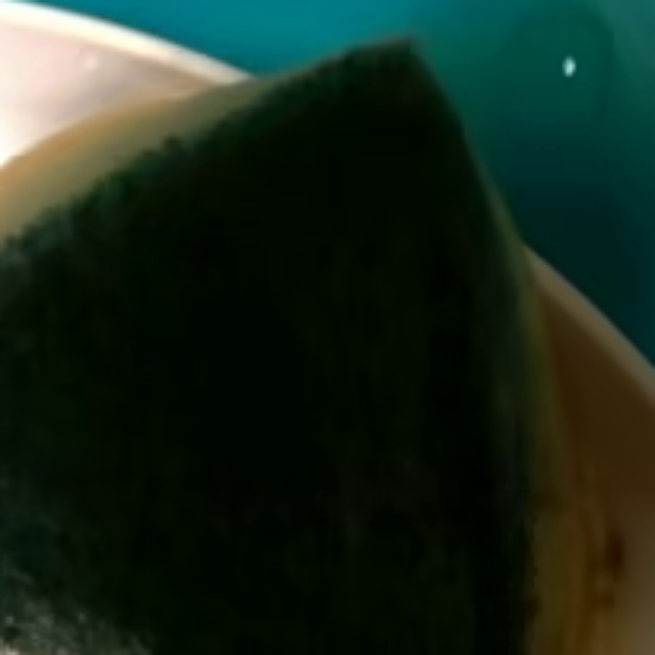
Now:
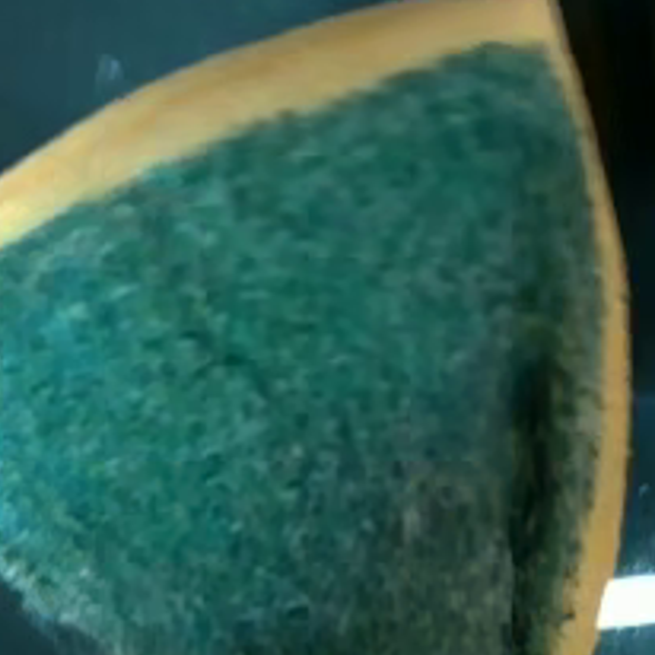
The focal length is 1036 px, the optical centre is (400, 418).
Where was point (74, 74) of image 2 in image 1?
out of view
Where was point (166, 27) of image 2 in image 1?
out of view
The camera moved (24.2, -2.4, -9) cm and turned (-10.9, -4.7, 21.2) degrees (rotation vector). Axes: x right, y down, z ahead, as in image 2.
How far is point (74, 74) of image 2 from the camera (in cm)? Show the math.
Match in image 1: out of view, so can't triangulate
Depth by eye ≈ 13.1 cm
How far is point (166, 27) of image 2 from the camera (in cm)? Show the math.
Match in image 1: out of view, so can't triangulate
Depth by eye ≈ 12.6 cm
